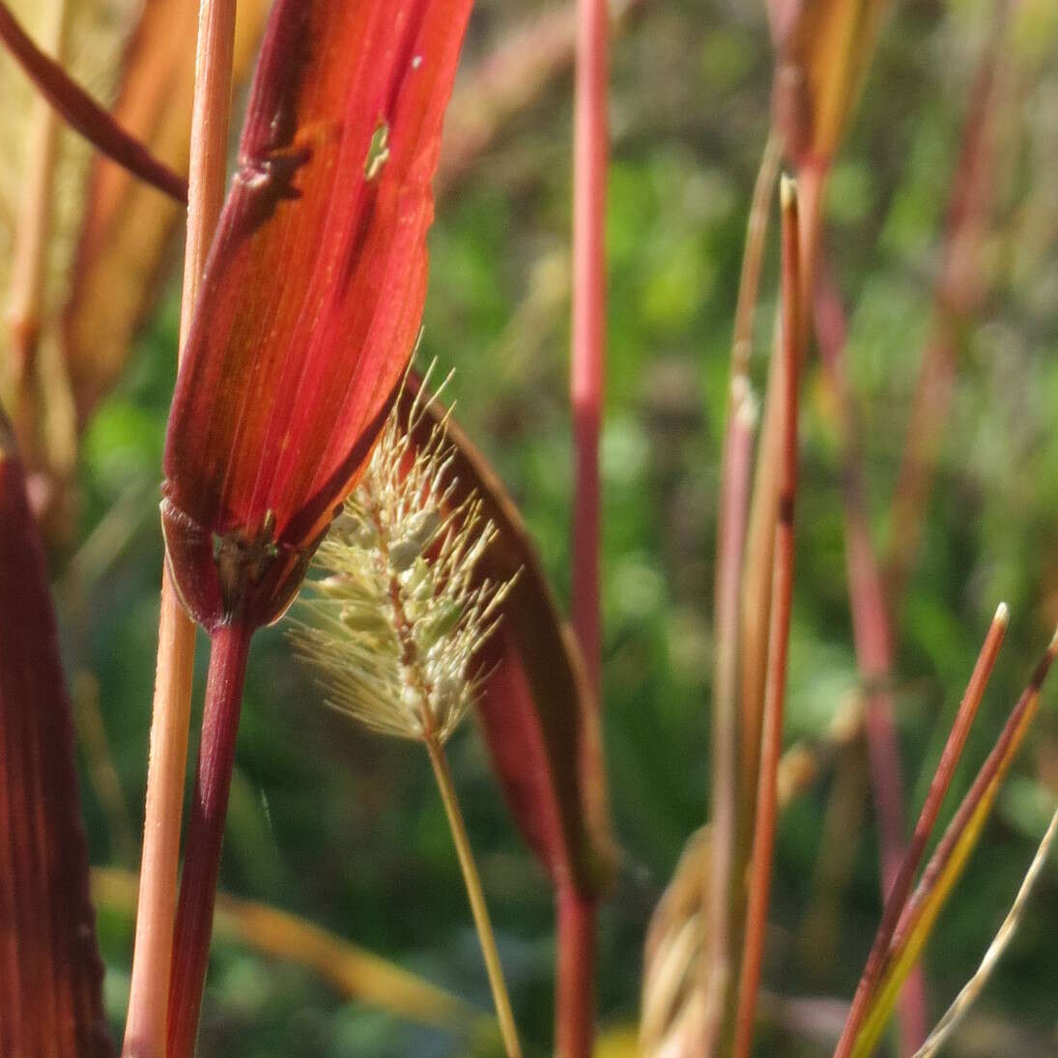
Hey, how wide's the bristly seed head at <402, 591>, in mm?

13 mm

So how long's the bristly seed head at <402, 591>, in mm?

21 mm

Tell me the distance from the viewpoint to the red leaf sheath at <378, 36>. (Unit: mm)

197 mm

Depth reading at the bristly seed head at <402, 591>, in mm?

218 mm

